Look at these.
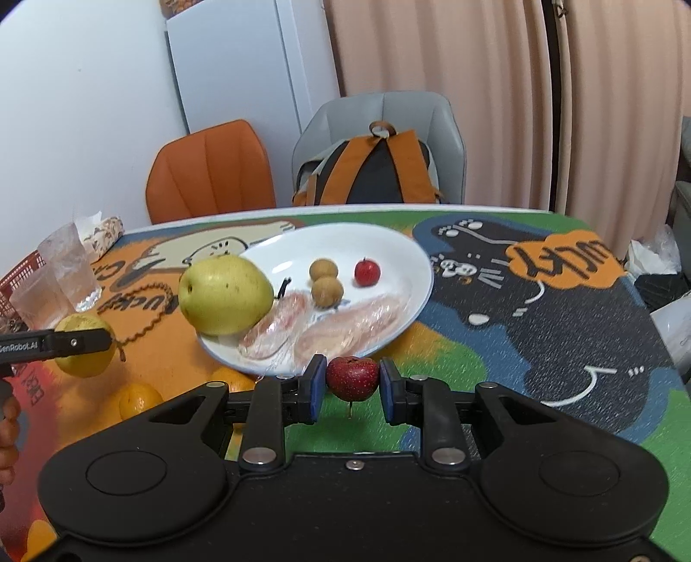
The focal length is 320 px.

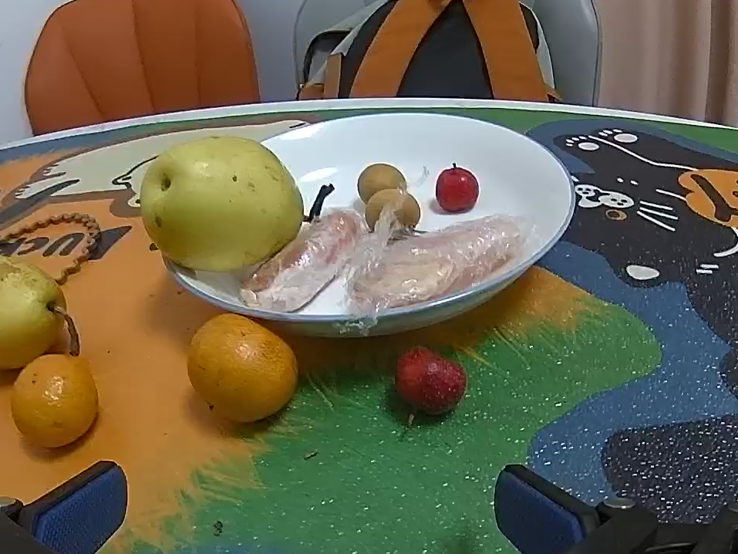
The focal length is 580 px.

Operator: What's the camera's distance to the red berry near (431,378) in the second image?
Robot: Maybe 7.9 inches.
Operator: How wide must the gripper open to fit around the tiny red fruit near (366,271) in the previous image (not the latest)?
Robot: Somewhere near 1.0 inches.
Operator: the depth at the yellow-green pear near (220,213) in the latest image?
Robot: Around 9.2 inches.
